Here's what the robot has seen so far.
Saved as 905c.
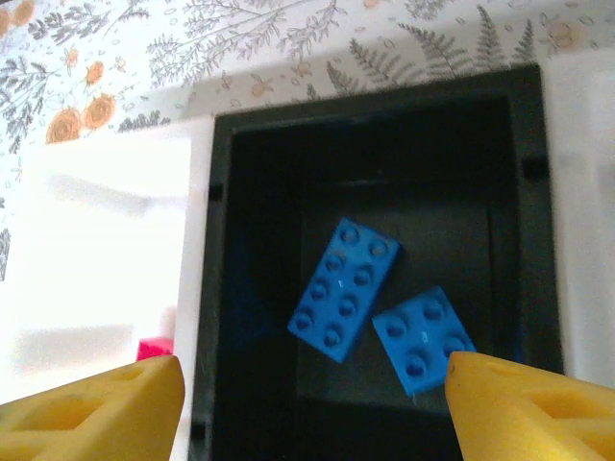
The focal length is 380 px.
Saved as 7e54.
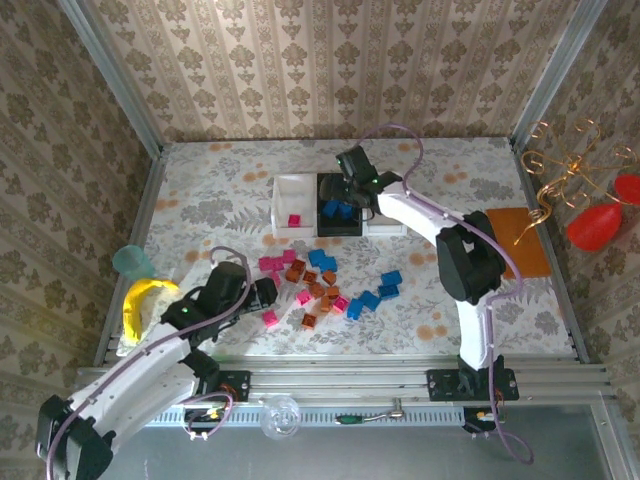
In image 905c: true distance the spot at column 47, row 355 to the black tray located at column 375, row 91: 8.3 inches.
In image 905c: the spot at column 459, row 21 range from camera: 8.2 inches.
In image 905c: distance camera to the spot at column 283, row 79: 9.6 inches.
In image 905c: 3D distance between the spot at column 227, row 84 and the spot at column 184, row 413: 8.2 inches.
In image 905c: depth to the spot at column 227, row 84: 10.2 inches.
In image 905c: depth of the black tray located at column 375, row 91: 5.3 inches.
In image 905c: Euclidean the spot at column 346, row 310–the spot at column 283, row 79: 6.1 inches.
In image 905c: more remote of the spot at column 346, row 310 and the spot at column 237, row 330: The spot at column 346, row 310.
